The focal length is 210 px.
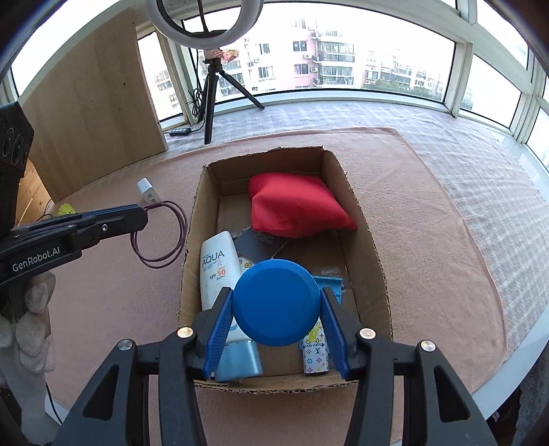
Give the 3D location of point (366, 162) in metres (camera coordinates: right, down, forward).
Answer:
(0.157, -0.130, 0.325)

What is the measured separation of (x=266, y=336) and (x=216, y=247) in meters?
0.118

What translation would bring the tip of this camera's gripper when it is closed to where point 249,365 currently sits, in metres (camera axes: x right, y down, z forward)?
(-0.021, 0.058, 0.007)

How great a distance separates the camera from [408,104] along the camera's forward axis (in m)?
0.479

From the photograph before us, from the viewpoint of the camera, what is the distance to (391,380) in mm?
49

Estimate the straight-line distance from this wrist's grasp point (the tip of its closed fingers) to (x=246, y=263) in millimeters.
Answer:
87

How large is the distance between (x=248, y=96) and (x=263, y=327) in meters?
0.515

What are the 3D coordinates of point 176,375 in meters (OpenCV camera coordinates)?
(-0.032, 0.044, 0.052)

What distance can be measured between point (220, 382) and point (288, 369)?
70 mm

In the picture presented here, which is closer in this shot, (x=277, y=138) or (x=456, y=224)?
(x=456, y=224)

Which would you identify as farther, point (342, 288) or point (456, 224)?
point (456, 224)

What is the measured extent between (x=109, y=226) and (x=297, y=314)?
124mm

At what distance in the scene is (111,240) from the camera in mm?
296

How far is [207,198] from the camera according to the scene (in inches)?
10.06

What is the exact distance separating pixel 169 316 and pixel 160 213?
0.571 ft

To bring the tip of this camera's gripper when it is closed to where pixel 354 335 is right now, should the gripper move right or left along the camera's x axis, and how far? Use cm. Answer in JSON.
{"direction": "right", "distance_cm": 3.1}

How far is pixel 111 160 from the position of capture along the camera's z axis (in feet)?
1.330

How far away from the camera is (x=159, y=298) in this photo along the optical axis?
232 mm

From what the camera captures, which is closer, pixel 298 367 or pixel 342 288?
pixel 298 367

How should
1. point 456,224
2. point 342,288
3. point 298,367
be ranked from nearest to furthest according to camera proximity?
point 298,367
point 342,288
point 456,224

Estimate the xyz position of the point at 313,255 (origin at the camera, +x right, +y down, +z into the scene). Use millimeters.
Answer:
(43, 19, 241)

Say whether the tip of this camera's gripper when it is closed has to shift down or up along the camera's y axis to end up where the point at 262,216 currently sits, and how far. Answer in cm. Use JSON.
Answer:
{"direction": "up", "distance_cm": 5.6}

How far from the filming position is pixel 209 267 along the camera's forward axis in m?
0.188

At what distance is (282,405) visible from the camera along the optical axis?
159mm

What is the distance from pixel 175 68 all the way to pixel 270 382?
0.604 m

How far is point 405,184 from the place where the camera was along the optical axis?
11.50 inches

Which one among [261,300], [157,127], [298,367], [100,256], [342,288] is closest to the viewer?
[261,300]
